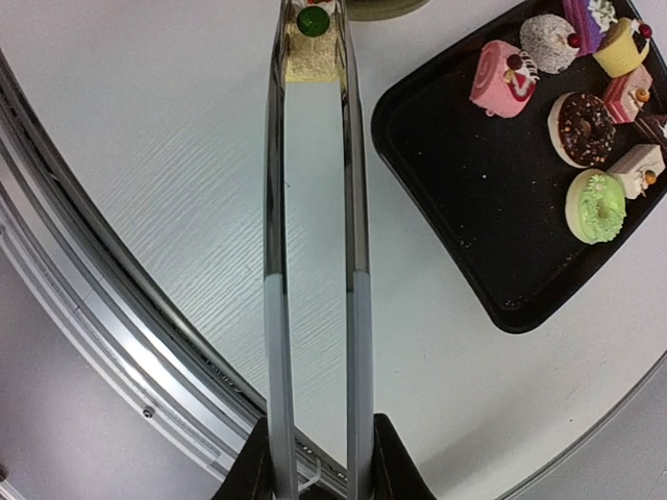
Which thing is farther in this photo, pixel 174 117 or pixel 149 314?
pixel 149 314

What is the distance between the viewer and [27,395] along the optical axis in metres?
0.303

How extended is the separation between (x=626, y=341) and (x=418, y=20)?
1.377 feet

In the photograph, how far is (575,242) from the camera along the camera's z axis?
0.289m

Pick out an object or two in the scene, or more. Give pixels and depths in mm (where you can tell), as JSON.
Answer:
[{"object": "metal rail", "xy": [125, 333], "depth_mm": 288}, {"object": "yellow cake", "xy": [311, 52]}, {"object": "black tray", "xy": [469, 188], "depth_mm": 277}]

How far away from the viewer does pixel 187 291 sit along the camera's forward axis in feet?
0.960

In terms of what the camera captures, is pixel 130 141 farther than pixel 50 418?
No

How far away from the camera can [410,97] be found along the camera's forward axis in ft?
0.855

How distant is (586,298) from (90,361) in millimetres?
508

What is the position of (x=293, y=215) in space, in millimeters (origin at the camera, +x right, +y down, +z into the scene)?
(-26, -28, 281)

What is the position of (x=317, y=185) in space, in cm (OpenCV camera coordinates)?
(-0.7, -5.1, 27.7)

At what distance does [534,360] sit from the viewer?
1.033 ft

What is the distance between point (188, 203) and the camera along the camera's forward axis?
278 millimetres

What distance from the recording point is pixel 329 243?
286 mm

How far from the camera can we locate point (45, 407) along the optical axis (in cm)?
30.6

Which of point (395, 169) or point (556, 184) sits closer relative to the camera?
point (395, 169)

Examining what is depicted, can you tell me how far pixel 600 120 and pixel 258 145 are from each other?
29.5 centimetres

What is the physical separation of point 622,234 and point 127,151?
1.525ft
